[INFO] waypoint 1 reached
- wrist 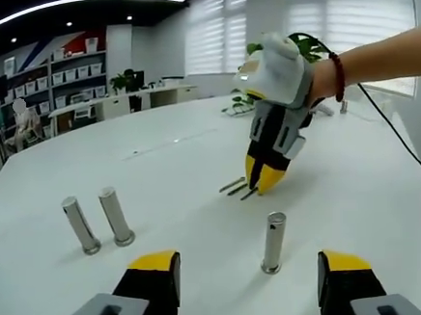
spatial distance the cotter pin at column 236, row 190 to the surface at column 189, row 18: 15.2 ft
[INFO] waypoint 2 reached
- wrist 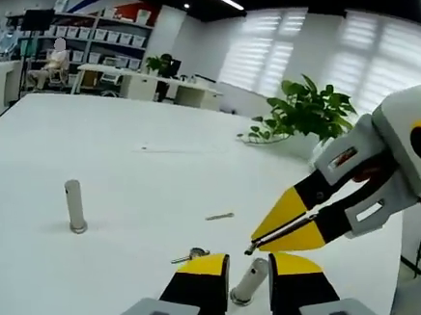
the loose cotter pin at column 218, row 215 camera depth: 1.1 ft
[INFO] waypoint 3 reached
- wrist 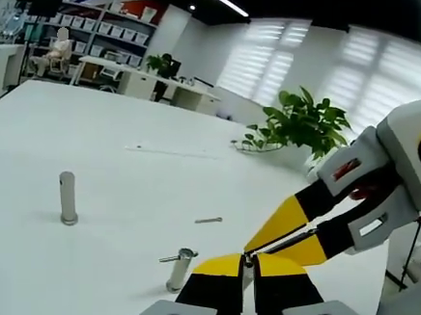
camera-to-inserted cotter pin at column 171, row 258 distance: 0.5 ft
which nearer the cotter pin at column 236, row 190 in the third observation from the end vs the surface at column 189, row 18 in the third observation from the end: The cotter pin at column 236, row 190 in the third observation from the end
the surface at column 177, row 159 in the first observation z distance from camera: 1.3 ft
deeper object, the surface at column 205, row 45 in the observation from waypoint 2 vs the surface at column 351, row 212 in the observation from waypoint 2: The surface at column 205, row 45 in the observation from waypoint 2
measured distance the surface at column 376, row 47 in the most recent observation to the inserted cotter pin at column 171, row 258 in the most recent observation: 10.1 ft
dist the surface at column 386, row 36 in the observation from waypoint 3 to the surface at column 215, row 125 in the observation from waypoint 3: 8.9 ft
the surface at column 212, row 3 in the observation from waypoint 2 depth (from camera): 13.6 ft
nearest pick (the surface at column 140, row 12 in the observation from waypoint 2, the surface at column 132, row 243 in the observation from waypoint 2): The surface at column 132, row 243 in the observation from waypoint 2
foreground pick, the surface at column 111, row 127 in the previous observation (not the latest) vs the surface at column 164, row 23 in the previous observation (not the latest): The surface at column 111, row 127 in the previous observation (not the latest)
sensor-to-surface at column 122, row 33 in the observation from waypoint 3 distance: 12.7 ft
